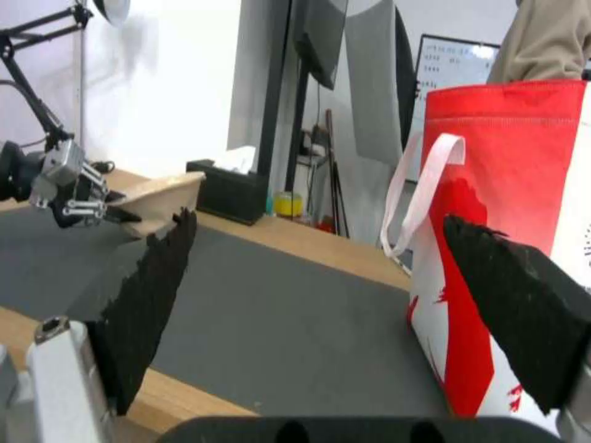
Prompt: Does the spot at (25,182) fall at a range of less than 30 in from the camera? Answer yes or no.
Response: yes

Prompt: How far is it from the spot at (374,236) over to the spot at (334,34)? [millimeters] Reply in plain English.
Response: From the spot at (374,236) to the spot at (334,34) it is 2094 mm.

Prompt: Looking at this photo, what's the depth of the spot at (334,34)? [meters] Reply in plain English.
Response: The spot at (334,34) appears at a camera distance of 1.334 m.

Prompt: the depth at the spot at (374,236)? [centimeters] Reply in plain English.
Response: Relative to the camera, the spot at (374,236) sits at a depth of 317.2 cm.

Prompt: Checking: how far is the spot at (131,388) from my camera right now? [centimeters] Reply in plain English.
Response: Seen from the camera, the spot at (131,388) lies at a depth of 7.9 cm.

